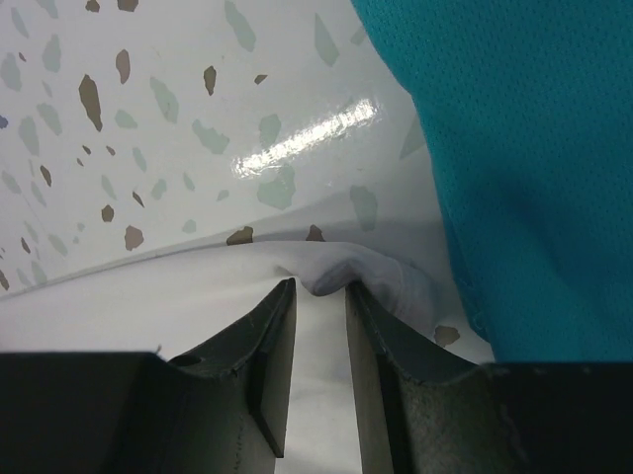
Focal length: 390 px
(1) Left/right offset of the teal t-shirt near (519, 84) with respect to the end effector? (in centimetres) Number only. Use signs: + is left.
Solution: -4.2
